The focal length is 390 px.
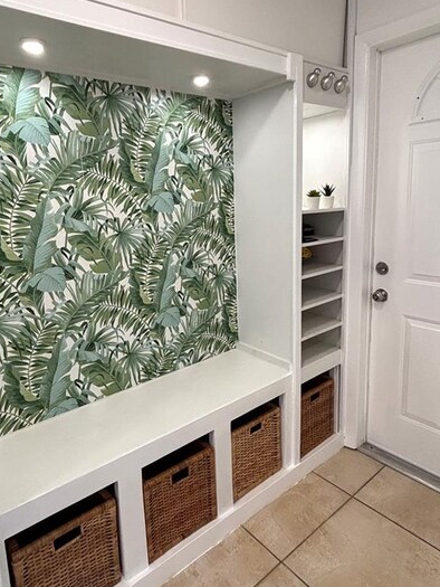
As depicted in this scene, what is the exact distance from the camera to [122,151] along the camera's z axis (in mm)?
1529

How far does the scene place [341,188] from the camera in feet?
6.40

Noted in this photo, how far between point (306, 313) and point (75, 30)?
1765 mm

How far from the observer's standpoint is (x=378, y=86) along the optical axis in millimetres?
1829

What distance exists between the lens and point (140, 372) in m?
1.76

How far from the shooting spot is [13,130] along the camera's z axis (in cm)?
127

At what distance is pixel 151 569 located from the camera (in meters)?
1.47

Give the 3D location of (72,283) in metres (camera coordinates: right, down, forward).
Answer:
(-0.59, -0.05, 1.49)

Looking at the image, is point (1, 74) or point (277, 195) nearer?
point (1, 74)

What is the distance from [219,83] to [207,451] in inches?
59.8

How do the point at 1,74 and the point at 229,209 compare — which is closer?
the point at 1,74

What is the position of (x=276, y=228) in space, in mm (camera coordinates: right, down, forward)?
(254, -309, 1779)

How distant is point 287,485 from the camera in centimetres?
197

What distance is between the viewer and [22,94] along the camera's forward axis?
1.26 m

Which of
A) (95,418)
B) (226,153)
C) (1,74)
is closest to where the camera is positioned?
(1,74)

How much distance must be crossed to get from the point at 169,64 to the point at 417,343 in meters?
1.70

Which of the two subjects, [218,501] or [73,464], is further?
[218,501]

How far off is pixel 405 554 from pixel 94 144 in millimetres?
2018

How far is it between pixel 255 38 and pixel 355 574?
2.07 m

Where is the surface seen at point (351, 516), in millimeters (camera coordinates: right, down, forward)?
(569, 965, 1820)

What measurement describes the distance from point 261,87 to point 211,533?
6.25 ft

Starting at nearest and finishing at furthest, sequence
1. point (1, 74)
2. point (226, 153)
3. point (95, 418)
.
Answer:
1. point (1, 74)
2. point (95, 418)
3. point (226, 153)

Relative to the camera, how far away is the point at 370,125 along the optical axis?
185 cm
